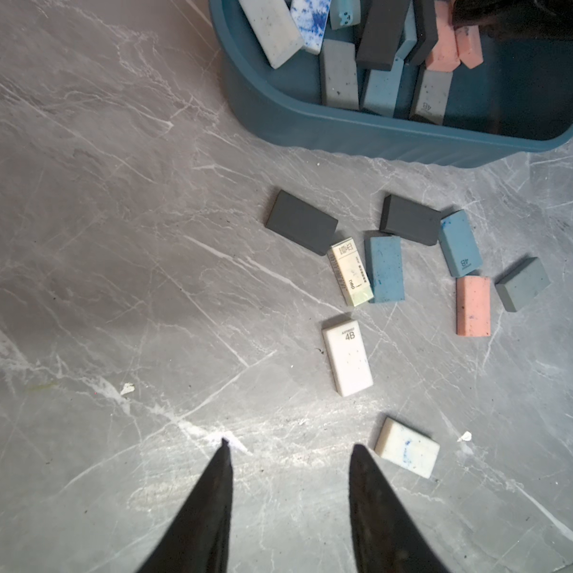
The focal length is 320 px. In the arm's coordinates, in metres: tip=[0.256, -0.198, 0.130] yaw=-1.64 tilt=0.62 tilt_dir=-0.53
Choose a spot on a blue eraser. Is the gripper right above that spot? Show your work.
Blue eraser: at (458, 241)
Going straight down, the gripper lands at: (239, 380)
Error right in the image ≈ 0.164 m
Error up in the image ≈ 0.090 m
Image right, in the arm's axes = (cos(yaw), sin(yaw)) = (cos(-1.64), sin(-1.64)) = (-0.069, -0.998)
Image up, in the arm's axes = (-sin(yaw), cos(yaw)) = (0.998, -0.069)
Move = error right × image right + error up × image up = 0.164 × (-0.069, -0.998) + 0.090 × (0.998, -0.069) = (0.079, -0.170) m
Goal = tip + move = (0.256, -0.198) + (0.079, -0.170) = (0.335, -0.368) m
Length of the move = √(0.079² + (-0.170)²) = 0.187 m
Lined up (within 0.02 m)? 0.187 ≥ 0.02, so no
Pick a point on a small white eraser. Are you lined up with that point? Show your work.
Small white eraser: at (404, 446)
Going straight down, the gripper lands at: (239, 380)
Error right in the image ≈ 0.114 m
Error up in the image ≈ -0.049 m
Image right, in the arm's axes = (cos(yaw), sin(yaw)) = (cos(-1.64), sin(-1.64)) = (-0.069, -0.998)
Image up, in the arm's axes = (-sin(yaw), cos(yaw)) = (0.998, -0.069)
Move = error right × image right + error up × image up = 0.114 × (-0.069, -0.998) + (-0.049) × (0.998, -0.069) = (-0.057, -0.110) m
Goal = tip + move = (0.256, -0.198) + (-0.057, -0.110) = (0.199, -0.308) m
Length of the move = √((-0.057)² + (-0.110)²) = 0.124 m
Lined up (within 0.02 m)? 0.124 ≥ 0.02, so no
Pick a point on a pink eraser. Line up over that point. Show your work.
Pink eraser: at (473, 287)
Going straight down, the gripper lands at: (239, 380)
Error right in the image ≈ 0.179 m
Error up in the image ≈ 0.056 m
Image right, in the arm's axes = (cos(yaw), sin(yaw)) = (cos(-1.64), sin(-1.64)) = (-0.069, -0.998)
Image up, in the arm's axes = (-sin(yaw), cos(yaw)) = (0.998, -0.069)
Move = error right × image right + error up × image up = 0.179 × (-0.069, -0.998) + 0.056 × (0.998, -0.069) = (0.044, -0.183) m
Goal = tip + move = (0.256, -0.198) + (0.044, -0.183) = (0.300, -0.381) m
Length of the move = √(0.044² + (-0.183)²) = 0.188 m
Lined up already (within 0.02 m)? 0.188 ≥ 0.02, so no
